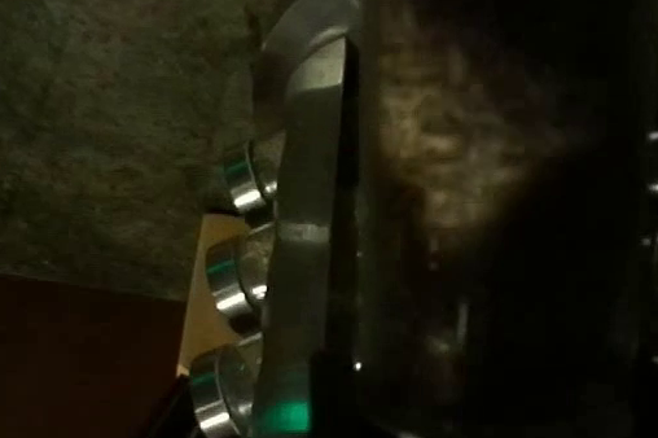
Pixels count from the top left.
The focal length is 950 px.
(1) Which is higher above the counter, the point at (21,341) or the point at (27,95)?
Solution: point at (21,341)
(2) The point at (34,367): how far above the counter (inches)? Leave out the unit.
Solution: 2.7
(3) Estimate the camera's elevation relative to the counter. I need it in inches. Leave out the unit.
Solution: 14.5
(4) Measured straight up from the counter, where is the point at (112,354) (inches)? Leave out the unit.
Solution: 1.9
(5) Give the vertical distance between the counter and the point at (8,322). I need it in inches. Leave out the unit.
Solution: 1.5
